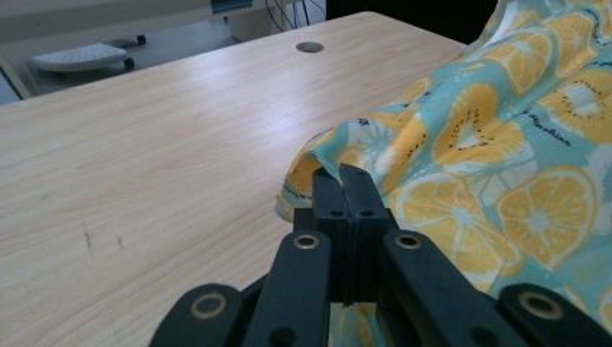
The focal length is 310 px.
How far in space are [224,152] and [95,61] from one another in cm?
168.4

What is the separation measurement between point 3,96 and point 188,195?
126.2 centimetres

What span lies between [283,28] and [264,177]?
1633 millimetres

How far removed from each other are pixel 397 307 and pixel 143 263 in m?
0.230

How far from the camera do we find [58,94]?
0.418 m

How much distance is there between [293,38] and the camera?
581 mm

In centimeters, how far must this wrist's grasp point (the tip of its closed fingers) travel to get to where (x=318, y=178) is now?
0.8

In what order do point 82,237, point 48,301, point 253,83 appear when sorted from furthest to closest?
point 253,83 → point 82,237 → point 48,301

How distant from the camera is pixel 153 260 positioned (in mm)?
244

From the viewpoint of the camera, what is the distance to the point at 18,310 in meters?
0.215

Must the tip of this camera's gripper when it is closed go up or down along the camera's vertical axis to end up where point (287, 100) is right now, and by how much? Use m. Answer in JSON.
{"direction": "up", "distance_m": 0.106}

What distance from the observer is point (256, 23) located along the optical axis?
6.051ft

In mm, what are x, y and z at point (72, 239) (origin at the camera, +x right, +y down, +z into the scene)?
(-192, 54, 256)

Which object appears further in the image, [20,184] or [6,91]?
[6,91]

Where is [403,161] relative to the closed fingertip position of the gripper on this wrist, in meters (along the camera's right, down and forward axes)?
(0.038, -0.014, 0.041)

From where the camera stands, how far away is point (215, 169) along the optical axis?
0.321 meters

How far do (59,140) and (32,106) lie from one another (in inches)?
3.89

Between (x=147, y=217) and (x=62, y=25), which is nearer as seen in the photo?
(x=147, y=217)

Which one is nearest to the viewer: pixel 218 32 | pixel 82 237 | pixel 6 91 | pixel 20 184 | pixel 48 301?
pixel 48 301

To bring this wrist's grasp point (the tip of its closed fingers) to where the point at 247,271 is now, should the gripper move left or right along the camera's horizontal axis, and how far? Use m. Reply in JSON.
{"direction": "left", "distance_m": 0.055}

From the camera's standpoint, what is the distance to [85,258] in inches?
9.61

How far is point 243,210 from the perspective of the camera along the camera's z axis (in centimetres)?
28.3

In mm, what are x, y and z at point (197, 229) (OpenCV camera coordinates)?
(-93, 47, 267)

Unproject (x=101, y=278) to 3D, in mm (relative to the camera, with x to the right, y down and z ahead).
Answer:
(-153, 78, 233)

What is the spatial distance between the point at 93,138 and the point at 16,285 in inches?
6.99

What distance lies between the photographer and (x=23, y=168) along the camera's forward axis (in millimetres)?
314

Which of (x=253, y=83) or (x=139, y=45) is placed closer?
(x=253, y=83)
